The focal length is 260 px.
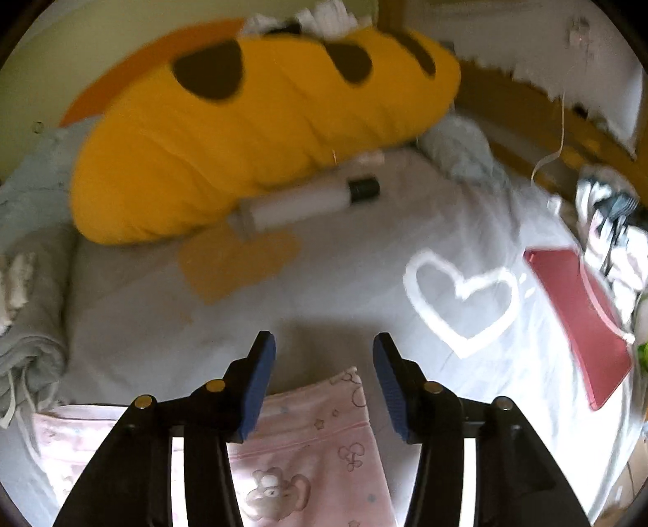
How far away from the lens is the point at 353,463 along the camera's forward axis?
11.6 cm

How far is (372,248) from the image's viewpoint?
0.258m

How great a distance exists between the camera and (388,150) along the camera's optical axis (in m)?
0.439

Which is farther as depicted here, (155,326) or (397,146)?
(397,146)

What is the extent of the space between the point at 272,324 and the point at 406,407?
0.142 meters

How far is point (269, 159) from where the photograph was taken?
252 millimetres

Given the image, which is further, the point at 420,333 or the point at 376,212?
the point at 376,212

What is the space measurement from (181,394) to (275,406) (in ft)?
0.240

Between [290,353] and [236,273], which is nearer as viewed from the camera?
[290,353]

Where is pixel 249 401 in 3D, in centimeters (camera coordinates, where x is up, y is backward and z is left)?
(-4.7, -7.5, 2.5)

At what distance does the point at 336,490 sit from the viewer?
4.17 inches

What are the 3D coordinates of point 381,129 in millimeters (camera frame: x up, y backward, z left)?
(200, -335, -85)

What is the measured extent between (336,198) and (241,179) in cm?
11.4

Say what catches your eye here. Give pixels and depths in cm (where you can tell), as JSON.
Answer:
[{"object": "big yellow plush pillow", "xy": [257, 132], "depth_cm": 22.4}, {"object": "pants", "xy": [310, 447], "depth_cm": 12.7}, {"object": "red flat case", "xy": [583, 323]}, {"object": "white bottle", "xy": [306, 203], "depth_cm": 28.5}]

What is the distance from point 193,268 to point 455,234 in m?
0.295

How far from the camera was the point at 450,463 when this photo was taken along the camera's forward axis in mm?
43

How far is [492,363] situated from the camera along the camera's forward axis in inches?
6.61

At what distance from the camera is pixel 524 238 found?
0.917 feet
